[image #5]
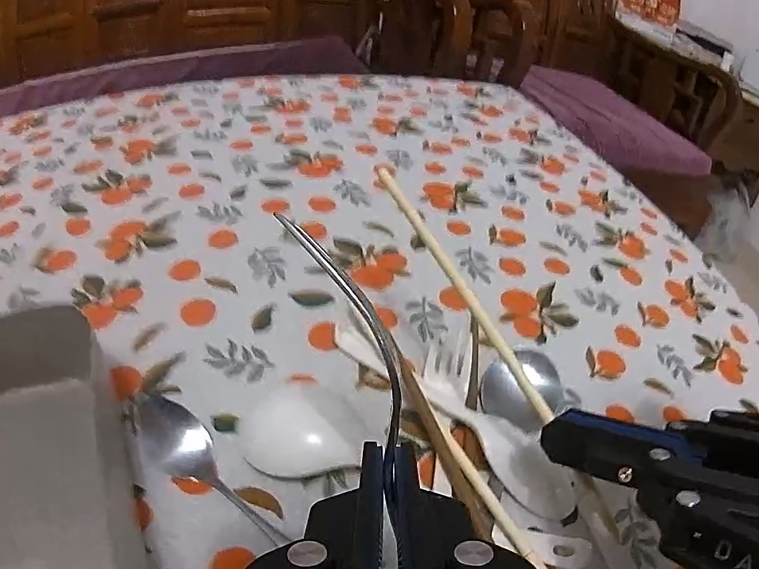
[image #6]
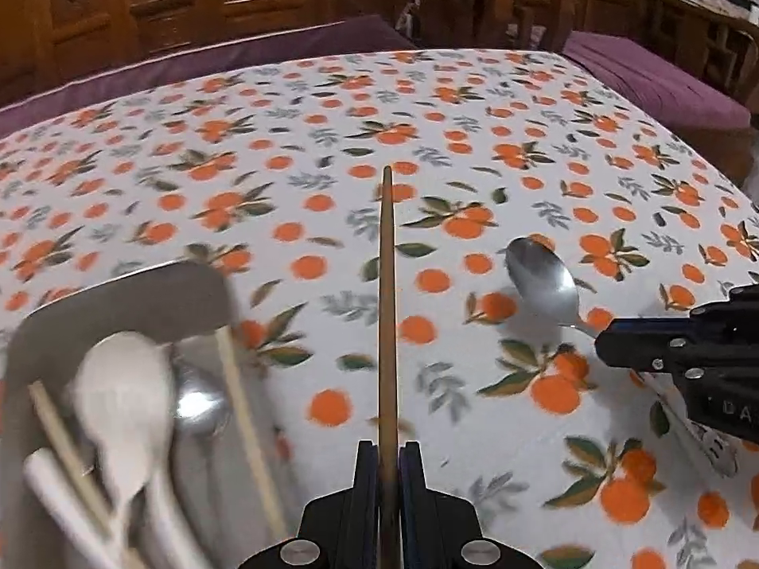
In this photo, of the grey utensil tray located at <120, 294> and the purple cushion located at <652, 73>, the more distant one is the purple cushion.
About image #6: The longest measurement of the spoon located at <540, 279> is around five centimetres.
